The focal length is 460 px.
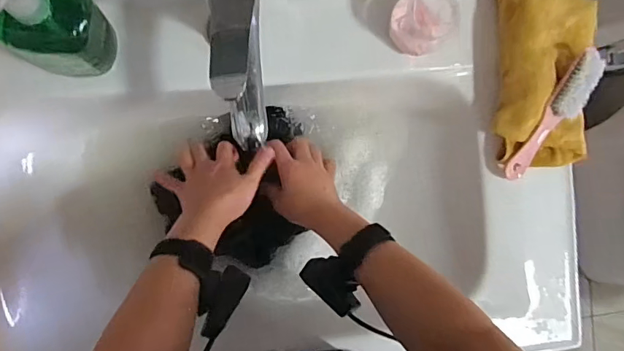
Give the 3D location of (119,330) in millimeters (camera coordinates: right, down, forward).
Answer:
(-152, 122, 345)

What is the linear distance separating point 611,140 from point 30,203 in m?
1.341

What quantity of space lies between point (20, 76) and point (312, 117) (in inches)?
13.56

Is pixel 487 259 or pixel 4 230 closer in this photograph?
pixel 4 230

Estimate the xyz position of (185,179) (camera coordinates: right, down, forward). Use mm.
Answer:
(-153, 5, 541)

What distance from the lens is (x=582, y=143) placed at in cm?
56.5

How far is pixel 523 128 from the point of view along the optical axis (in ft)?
1.786

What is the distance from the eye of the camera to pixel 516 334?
56.6 cm

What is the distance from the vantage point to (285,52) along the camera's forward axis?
1.915 ft

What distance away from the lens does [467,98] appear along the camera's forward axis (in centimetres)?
56.4

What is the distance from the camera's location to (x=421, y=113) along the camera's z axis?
59.8cm

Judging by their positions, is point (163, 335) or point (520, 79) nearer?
point (163, 335)

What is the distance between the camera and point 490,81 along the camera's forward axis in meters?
0.562

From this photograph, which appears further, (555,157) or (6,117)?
(555,157)

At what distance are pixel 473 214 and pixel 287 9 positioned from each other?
13.25 inches

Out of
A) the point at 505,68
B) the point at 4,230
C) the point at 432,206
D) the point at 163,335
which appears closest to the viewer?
the point at 163,335

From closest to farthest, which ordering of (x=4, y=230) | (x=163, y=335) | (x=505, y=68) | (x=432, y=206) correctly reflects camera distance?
1. (x=163, y=335)
2. (x=4, y=230)
3. (x=505, y=68)
4. (x=432, y=206)

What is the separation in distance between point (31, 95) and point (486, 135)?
52.5 cm

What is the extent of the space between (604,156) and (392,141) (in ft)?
3.078

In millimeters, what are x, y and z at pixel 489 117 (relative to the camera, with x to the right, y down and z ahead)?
(207, -67, 557)

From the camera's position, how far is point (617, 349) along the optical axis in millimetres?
1492

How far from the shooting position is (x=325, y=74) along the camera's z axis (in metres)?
0.599

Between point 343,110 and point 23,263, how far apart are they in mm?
430
